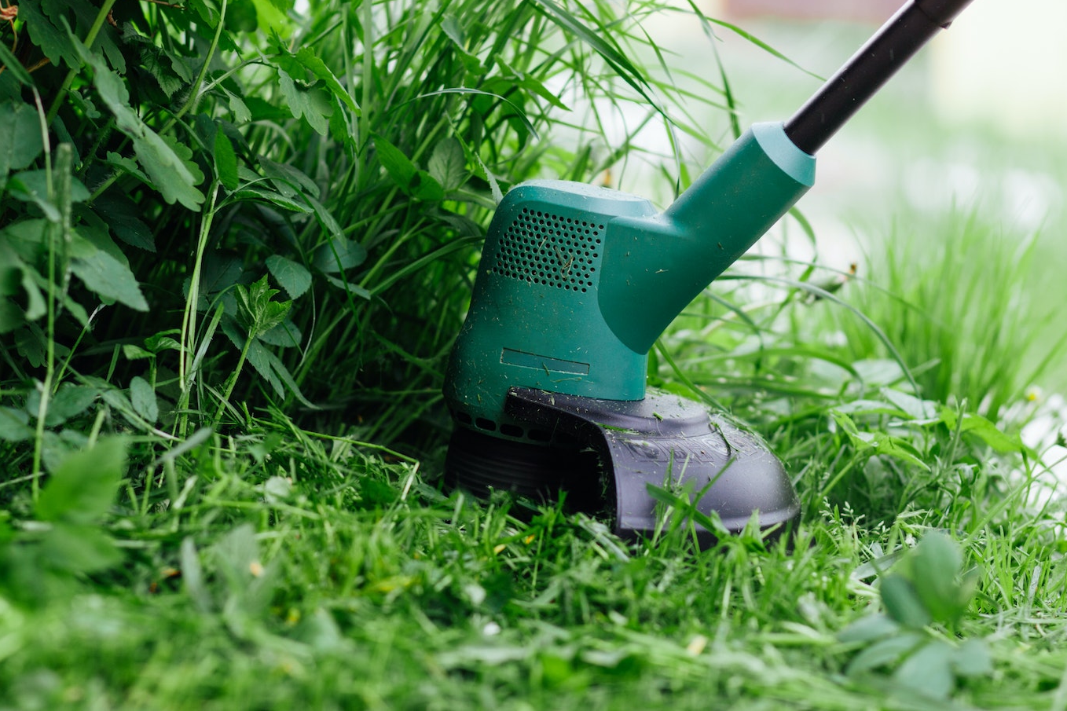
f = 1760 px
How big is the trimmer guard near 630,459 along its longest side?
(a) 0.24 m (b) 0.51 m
a
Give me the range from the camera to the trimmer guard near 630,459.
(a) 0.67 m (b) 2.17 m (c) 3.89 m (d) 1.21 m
d
